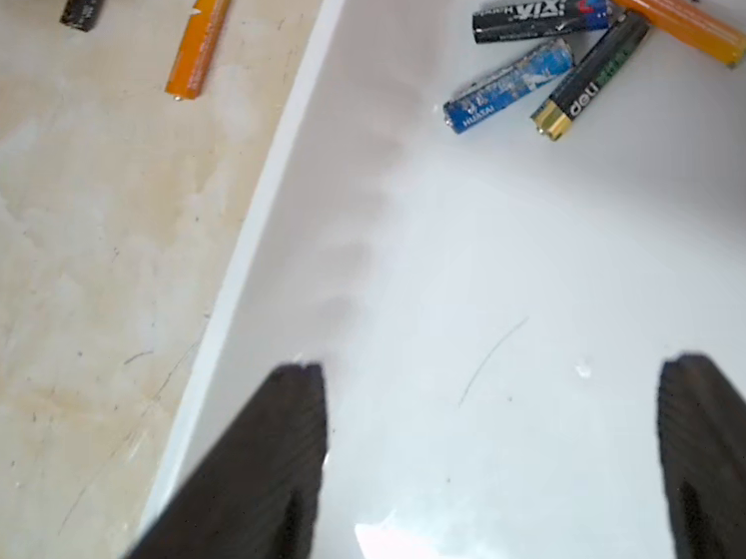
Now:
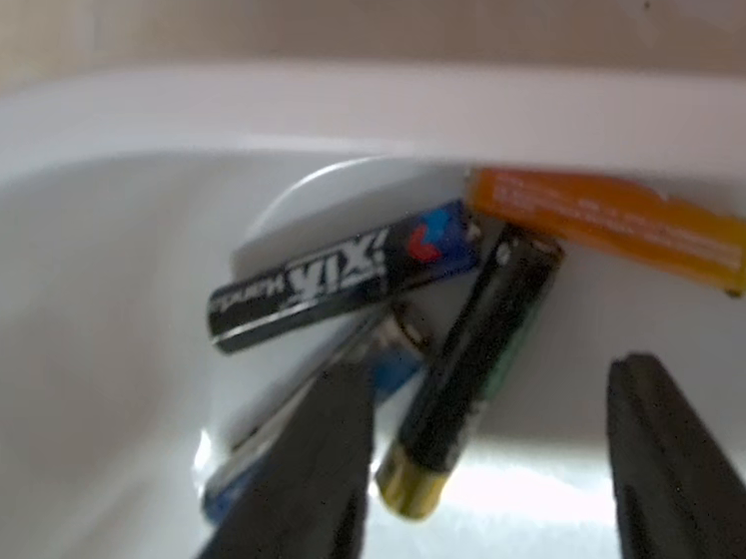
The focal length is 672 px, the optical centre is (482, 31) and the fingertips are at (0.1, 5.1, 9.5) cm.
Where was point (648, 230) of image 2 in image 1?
[695, 20]
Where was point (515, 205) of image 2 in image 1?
out of view
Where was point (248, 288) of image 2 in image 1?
[494, 10]
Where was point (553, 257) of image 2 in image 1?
[646, 28]
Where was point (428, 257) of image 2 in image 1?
[586, 10]
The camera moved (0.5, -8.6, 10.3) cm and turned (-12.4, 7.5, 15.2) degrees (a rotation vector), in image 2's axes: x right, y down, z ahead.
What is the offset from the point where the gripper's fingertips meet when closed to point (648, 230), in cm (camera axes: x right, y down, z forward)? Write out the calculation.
Same point in image 1: (695, 20)
Lens distortion: small
Without the rotation = (695, 20) rotated by (12.4, -7.5, -15.2) degrees = (578, -169)
Shift in y = -169 - 230 = -399 px
Pixels from centre = -169 - 31 = -200 px
Depth = (focal length · move down - pixels from centre · move ahead) / shift = (672 · (-8.6) - (-200) · 10.3) / (-399) = (-5779.2 - (-2060)) / (-399) = -3719.2 / (-399) = 9.3 cm
Right of the camera ≈ 2.3 cm
Down from the camera ≈ 2.6 cm
From the fingertips = (right, down, depth) - fingertips = (2.3, 2.6, 9.3) - (0.1, 5.1, 9.5) = (2.2, -2.5, -0.2) cm
Between the fingers? no
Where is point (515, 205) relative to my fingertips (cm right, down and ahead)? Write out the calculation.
Same point in image 1: out of view, so can't triangulate
Estimated depth ≈ 9.7 cm
Right of the camera ≈ 0.5 cm
Down from the camera ≈ 2.3 cm
From the fingertips = (right, down, depth) - fingertips = (0.5, 2.3, 9.7) - (0.1, 5.1, 9.5) = (0.4, -2.8, 0.2) cm
Between the fingers? no
